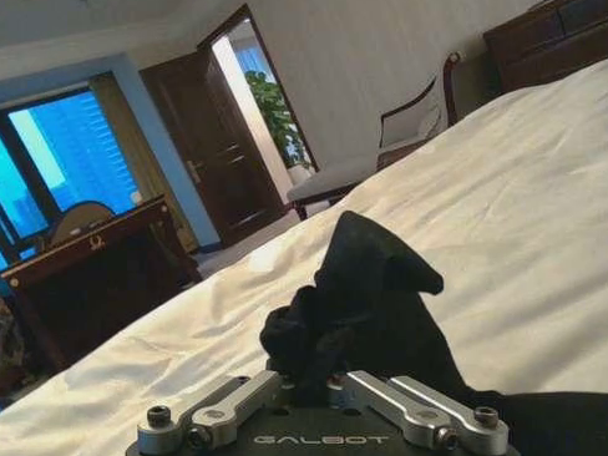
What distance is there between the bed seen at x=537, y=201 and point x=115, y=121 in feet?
17.5 ft
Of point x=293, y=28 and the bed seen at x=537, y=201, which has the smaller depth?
the bed seen at x=537, y=201
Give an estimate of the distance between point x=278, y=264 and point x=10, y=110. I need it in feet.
16.5 ft
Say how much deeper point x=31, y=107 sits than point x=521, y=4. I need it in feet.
5.3 ft
